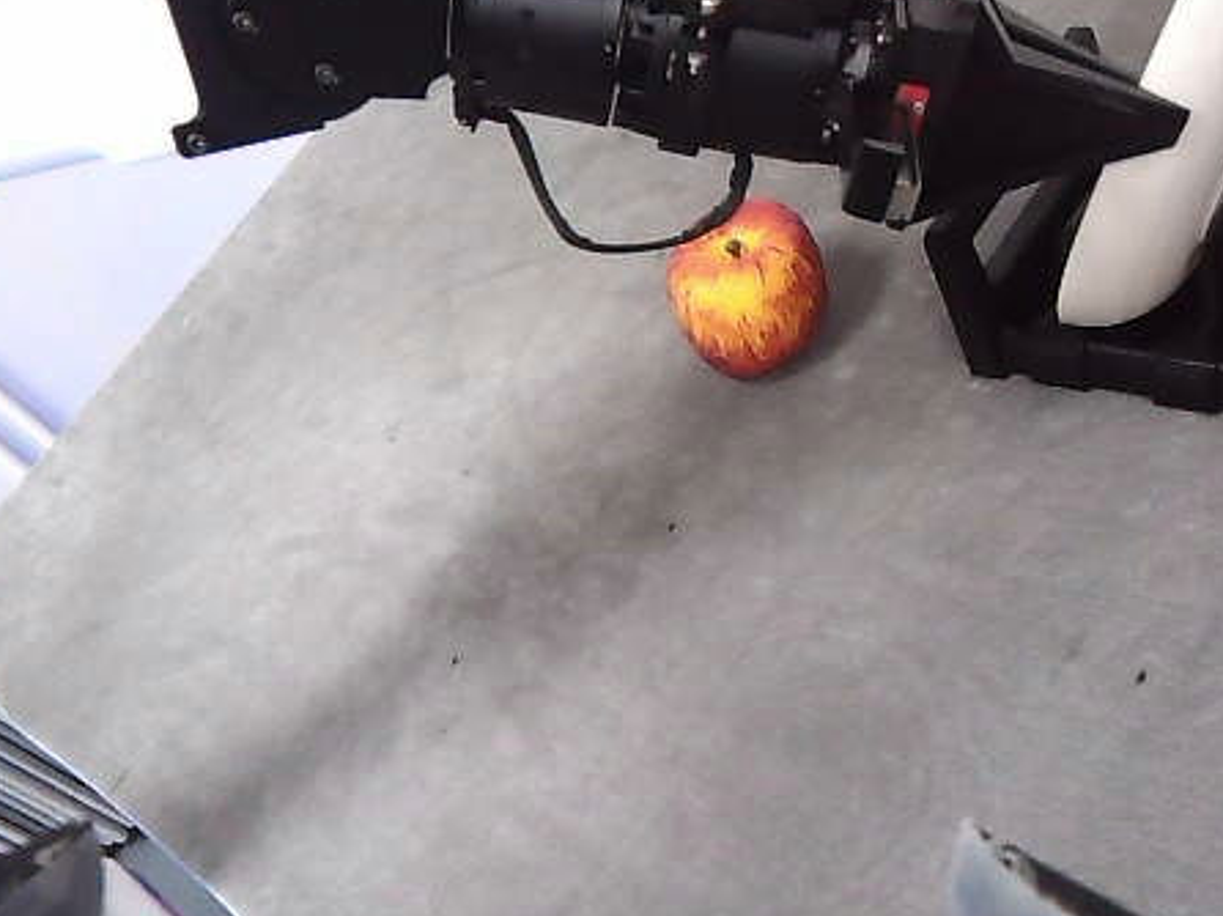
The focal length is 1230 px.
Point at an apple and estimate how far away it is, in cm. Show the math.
Position in the image: (744, 283)
Endpoints: (686, 336), (817, 247)
Span in the image = √((817 - 686)² + (336 - 247)²) = 158 px
Real span ≈ 6.8 cm
Depth = focal length × real span / span in the image = 1230 × 6.8 / 158 = 52.9 cm
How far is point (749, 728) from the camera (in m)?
0.482
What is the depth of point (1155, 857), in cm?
38.5
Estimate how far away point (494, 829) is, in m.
0.521
